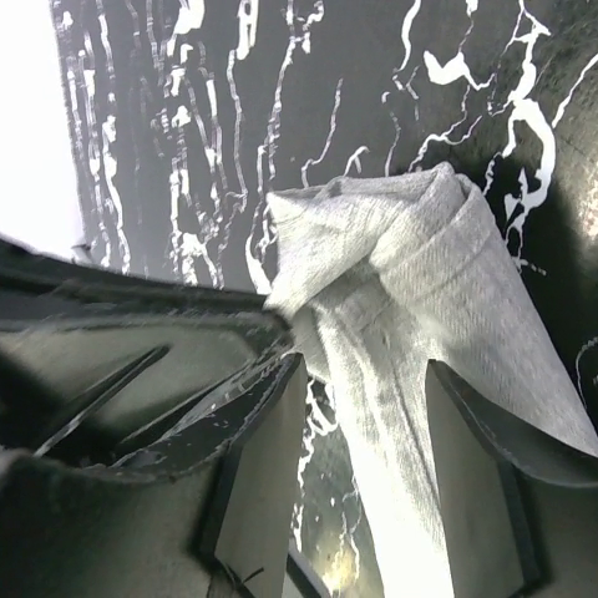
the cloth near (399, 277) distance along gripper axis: 1.0 cm
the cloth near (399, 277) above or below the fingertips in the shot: above
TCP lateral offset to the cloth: right 1.1 cm
